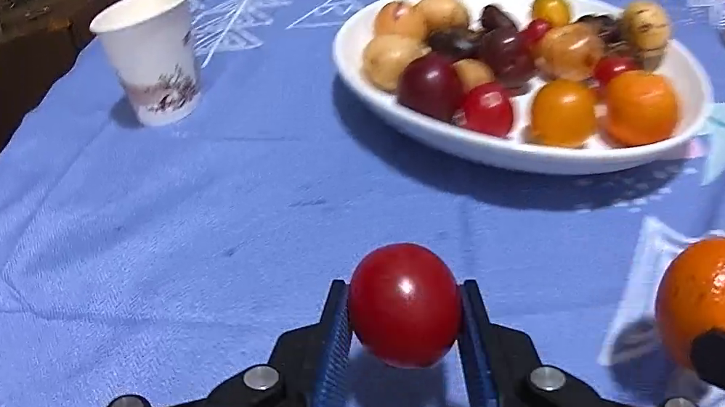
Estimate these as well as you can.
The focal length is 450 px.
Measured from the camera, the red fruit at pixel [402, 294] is 10.3 centimetres away.
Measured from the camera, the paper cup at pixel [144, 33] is 22.9 centimetres away.
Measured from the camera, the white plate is 18.6 centimetres away.
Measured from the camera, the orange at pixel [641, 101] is 21.1 centimetres away.
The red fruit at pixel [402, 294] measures 2.8 centimetres across.
